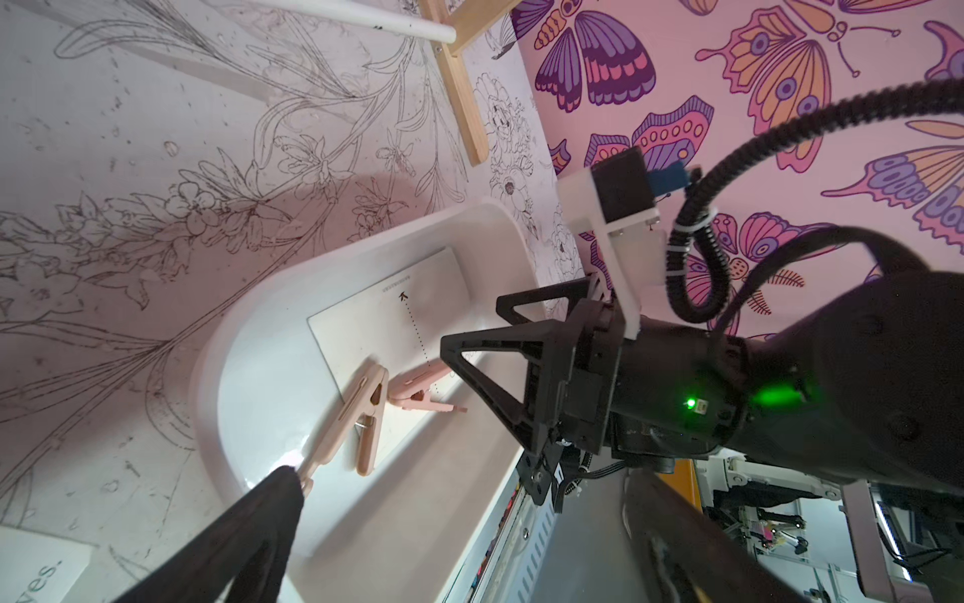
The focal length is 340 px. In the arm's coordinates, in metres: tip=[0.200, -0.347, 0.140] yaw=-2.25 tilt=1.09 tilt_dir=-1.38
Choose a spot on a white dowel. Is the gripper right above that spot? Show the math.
White dowel: pixel (403, 23)
Going straight down, the gripper lands at: (270, 448)
Offset right in the picture ≈ 0.045 m
Offset up in the picture ≈ 0.292 m
Picture right, in the arm's axes = (cos(yaw), sin(yaw)) = (cos(-2.25), sin(-2.25)) = (-0.628, -0.778)
Picture up, in the arm's axes = (-sin(yaw), cos(yaw)) = (0.778, -0.628)
Move = offset right * picture right + offset up * picture up = 0.045 * (-0.628, -0.778) + 0.292 * (0.778, -0.628) = (0.199, -0.218) m
Goal = tip + move = (0.200, -0.347) + (0.199, -0.218) = (0.399, -0.565) m
Distance to move = sqrt(0.199^2 + (-0.218)^2) = 0.295 m
Lined up (within 0.02 m)? 0.295 >= 0.02, so no
